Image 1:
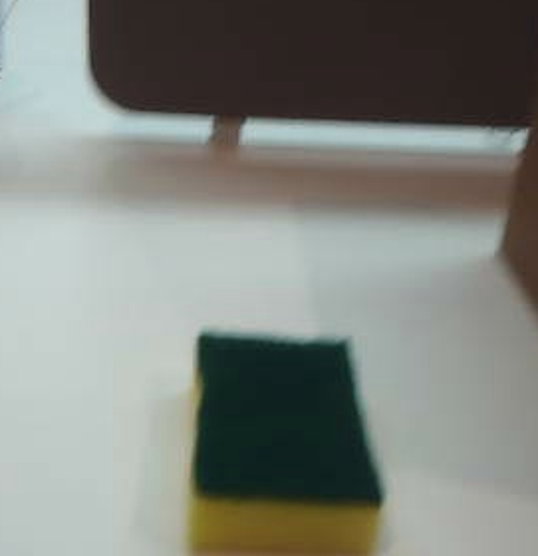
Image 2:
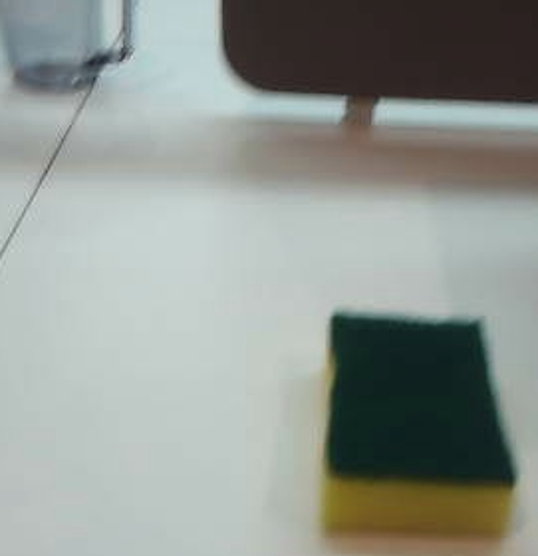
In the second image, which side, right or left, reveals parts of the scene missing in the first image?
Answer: Left
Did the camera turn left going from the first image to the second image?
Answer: Yes
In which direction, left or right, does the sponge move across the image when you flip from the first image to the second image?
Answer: Right
